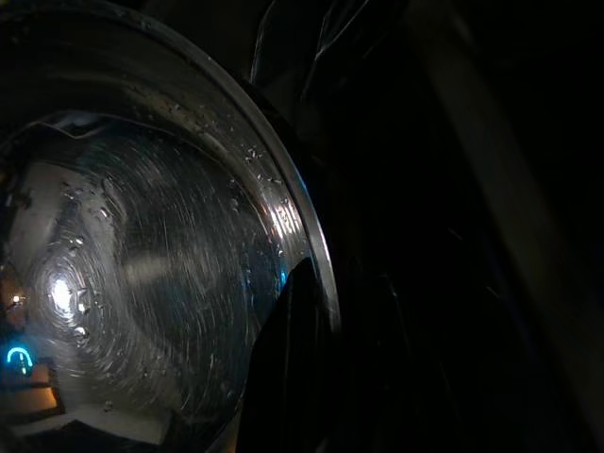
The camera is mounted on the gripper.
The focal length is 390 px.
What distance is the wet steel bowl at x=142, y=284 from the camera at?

14.3 cm

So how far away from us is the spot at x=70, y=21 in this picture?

10.7 cm

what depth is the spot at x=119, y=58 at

11.5 cm

